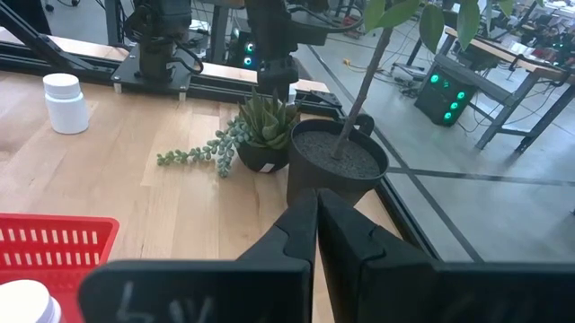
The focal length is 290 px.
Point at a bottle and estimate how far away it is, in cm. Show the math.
Pixel: (65, 97)
Edges: (59, 74), (72, 132)
Size in the image = sqrt((72 - 59)**2 + (132 - 74)**2) = 59 px
True size ~ 7.6 cm
Depth = focal length * true size / size in the image = 290 * 7.6 / 59 = 37.4 cm
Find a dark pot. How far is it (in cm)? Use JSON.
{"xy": [308, 175], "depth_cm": 31.9}
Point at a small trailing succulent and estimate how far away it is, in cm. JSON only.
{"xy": [266, 120], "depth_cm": 36.1}
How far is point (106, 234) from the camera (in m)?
0.243
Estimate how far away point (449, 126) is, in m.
3.349
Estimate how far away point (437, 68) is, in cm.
336.1
